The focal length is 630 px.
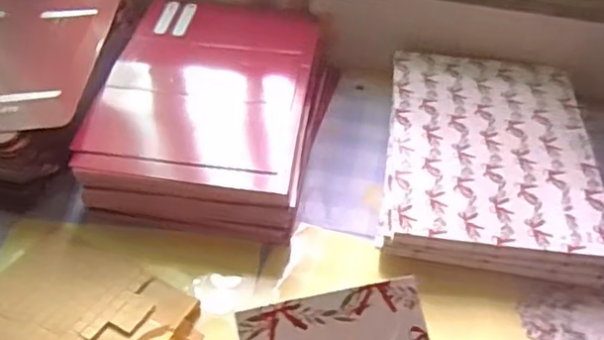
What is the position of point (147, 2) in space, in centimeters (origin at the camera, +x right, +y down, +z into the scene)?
(-17.2, -18.4, 70.3)

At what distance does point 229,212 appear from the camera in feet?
1.687

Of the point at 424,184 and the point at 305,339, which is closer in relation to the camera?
the point at 305,339

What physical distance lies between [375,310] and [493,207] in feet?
0.883

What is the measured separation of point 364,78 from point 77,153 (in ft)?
1.104

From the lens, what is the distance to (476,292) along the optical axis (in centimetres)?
50.0

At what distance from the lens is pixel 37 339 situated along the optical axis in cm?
43.7

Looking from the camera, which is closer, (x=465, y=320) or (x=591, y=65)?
(x=465, y=320)

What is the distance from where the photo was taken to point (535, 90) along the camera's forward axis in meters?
0.641

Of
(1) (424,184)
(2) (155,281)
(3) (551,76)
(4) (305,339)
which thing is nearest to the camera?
(4) (305,339)

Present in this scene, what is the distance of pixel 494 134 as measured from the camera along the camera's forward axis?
0.588 metres

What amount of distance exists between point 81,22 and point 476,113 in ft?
1.293

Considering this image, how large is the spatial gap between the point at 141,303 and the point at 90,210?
11.4 centimetres

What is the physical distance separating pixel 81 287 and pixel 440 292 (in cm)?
28.3

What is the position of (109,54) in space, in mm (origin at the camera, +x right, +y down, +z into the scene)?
(-186, -111, 607)

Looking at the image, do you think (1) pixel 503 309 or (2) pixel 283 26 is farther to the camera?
(2) pixel 283 26

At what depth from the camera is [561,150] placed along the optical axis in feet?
1.880

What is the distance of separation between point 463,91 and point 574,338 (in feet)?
0.870

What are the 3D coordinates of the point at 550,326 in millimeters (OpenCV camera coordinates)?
(185, 118, 474)

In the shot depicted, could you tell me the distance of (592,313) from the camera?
0.484 metres

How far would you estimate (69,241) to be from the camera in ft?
1.680

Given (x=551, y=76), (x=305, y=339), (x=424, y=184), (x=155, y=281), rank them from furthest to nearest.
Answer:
(x=551, y=76) → (x=424, y=184) → (x=155, y=281) → (x=305, y=339)

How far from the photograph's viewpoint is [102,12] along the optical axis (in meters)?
0.632
